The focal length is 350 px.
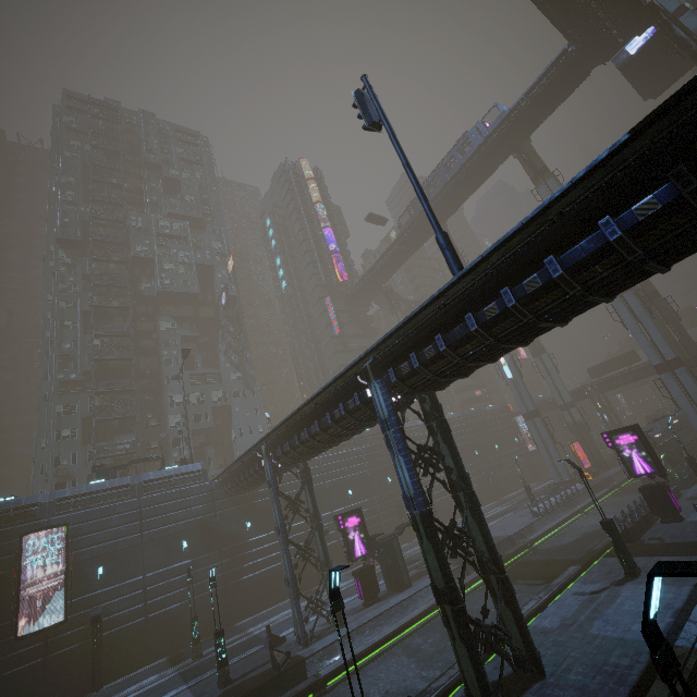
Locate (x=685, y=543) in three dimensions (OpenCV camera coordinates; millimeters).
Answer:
(17742, 10290, 18344)

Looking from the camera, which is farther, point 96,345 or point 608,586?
point 96,345

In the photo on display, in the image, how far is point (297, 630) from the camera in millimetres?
20984

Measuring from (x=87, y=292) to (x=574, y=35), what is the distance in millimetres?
64640

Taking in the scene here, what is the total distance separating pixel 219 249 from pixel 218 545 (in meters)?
47.0

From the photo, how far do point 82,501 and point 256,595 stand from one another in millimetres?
16935

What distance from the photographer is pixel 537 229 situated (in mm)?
9148

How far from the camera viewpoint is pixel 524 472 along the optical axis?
58.8 m

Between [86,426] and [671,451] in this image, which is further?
[86,426]

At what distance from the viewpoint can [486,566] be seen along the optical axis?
1331cm

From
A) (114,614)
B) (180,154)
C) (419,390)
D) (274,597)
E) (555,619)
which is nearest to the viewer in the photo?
(419,390)

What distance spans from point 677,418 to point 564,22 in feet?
143

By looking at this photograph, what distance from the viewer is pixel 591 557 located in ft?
70.5

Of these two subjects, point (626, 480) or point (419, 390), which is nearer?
point (419, 390)

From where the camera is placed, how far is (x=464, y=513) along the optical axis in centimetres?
1334

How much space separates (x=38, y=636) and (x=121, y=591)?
488cm

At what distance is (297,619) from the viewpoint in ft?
68.1

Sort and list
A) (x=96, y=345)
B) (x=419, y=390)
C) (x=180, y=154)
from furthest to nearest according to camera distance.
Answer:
(x=180, y=154)
(x=96, y=345)
(x=419, y=390)

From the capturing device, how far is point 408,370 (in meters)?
13.0

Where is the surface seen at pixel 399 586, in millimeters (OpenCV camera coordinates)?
(3606, 16942, 24812)

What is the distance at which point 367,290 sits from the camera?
67875mm

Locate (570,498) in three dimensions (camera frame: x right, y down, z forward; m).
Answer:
(24.01, 16.22, 37.75)

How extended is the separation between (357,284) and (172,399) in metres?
37.3
